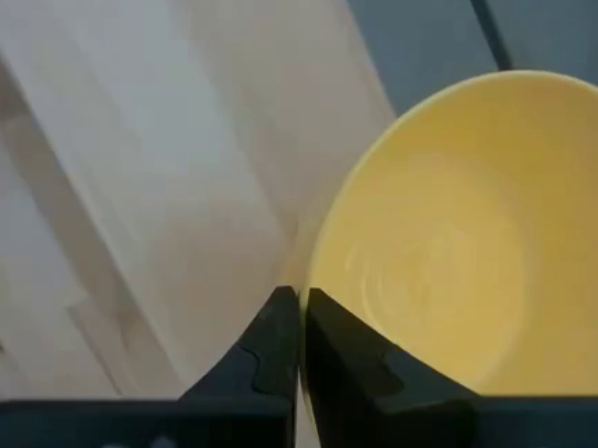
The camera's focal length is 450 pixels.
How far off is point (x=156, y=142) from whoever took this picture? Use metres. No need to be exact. Estimated at 0.23 m.
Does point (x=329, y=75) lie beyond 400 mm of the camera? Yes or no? no
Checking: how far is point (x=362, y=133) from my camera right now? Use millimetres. 287 mm.
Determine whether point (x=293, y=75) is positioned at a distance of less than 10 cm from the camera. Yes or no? no
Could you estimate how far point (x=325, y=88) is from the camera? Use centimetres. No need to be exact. That's 28 cm.
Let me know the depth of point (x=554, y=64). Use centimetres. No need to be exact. Somewhere near 190 cm.
